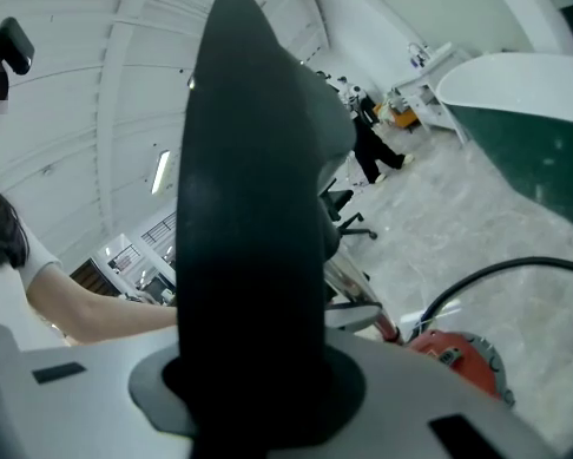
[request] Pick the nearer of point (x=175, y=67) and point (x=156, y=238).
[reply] point (x=175, y=67)
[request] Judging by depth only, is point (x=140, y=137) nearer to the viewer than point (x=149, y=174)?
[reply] yes
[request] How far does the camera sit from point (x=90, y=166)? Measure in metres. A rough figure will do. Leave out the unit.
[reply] 1.4
